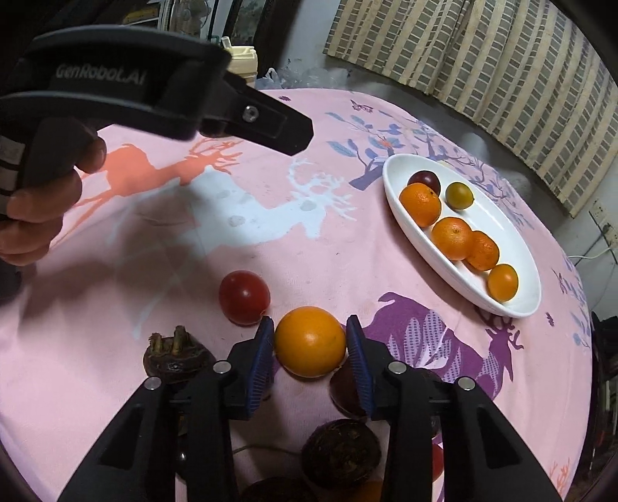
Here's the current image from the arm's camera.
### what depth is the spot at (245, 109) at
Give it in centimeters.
about 6.1 cm

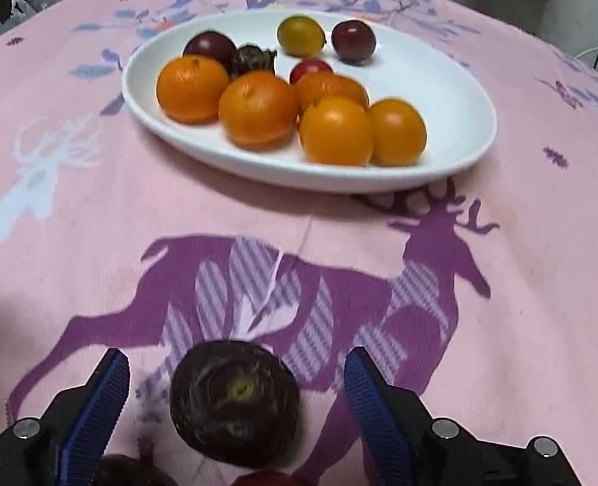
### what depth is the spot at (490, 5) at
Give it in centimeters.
about 78.1 cm

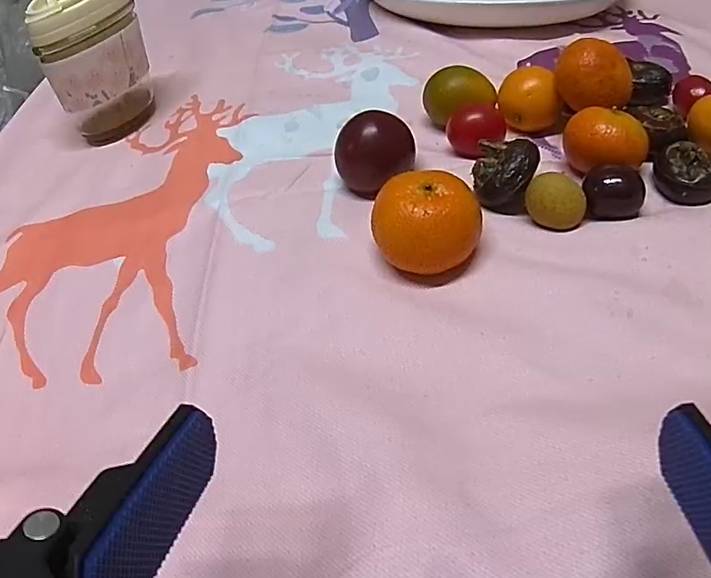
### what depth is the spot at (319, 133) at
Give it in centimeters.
about 31.9 cm

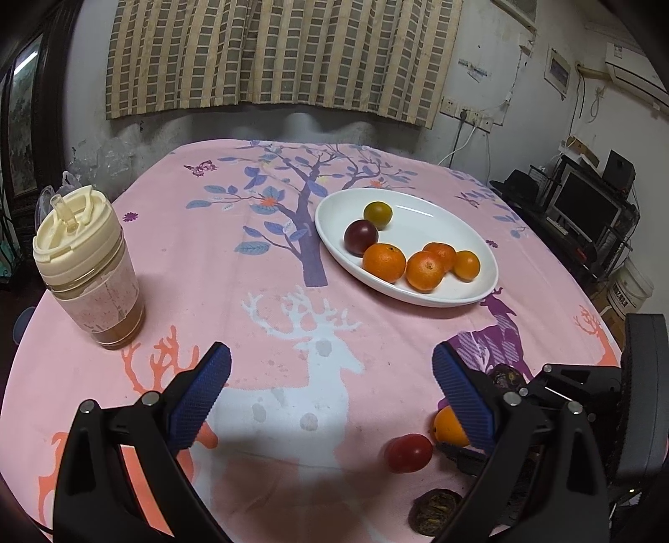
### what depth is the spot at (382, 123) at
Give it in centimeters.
about 98.3 cm

